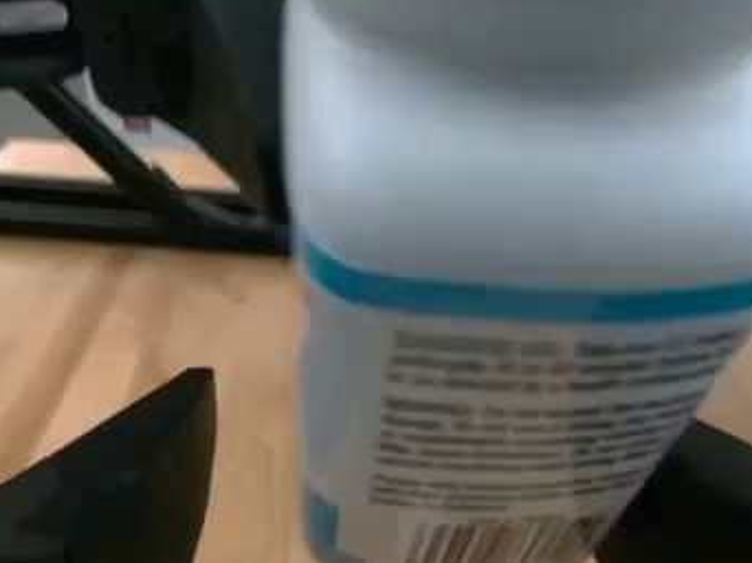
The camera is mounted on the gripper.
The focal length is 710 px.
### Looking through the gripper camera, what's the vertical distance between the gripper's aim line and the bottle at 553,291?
up by 3.7 centimeters

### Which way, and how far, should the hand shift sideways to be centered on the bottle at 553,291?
right by 0.6 centimeters

